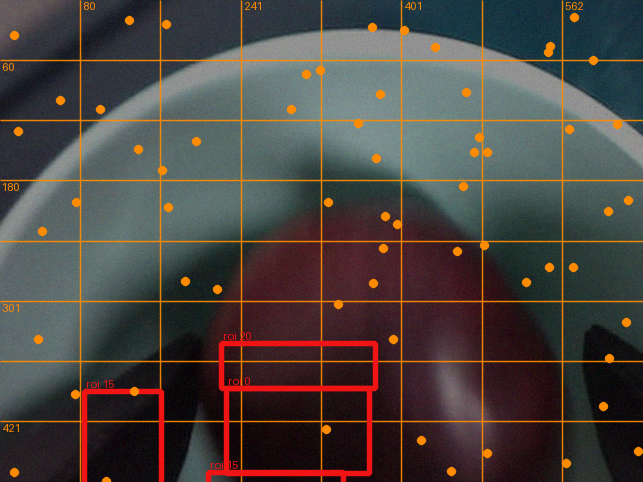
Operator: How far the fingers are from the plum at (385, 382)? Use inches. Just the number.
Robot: 1
